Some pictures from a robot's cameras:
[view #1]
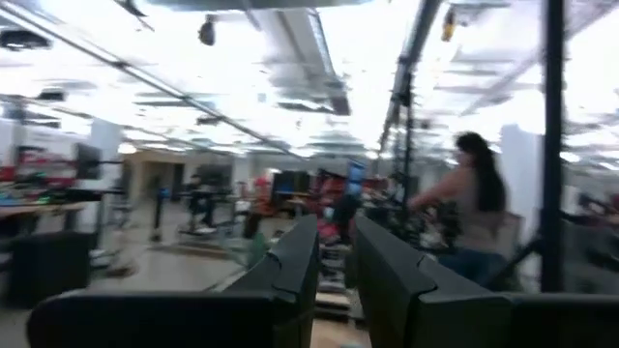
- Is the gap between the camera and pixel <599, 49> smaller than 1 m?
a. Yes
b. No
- b
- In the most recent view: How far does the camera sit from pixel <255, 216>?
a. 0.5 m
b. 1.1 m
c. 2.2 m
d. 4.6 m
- d
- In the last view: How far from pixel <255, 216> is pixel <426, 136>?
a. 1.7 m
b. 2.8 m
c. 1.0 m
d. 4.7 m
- b
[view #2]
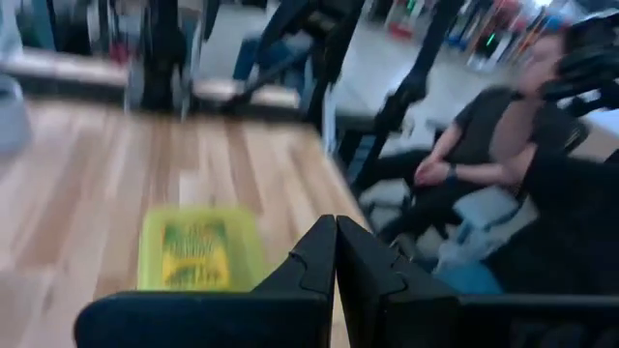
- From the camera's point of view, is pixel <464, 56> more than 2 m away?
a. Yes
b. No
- a
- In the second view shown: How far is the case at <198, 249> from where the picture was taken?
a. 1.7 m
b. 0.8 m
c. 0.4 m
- c
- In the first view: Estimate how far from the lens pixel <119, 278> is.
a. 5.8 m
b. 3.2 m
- b
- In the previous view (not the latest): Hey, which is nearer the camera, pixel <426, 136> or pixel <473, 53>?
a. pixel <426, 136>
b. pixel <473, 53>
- b
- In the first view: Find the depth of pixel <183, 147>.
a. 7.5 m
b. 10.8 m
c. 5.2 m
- c
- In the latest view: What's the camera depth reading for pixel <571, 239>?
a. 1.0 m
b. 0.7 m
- b
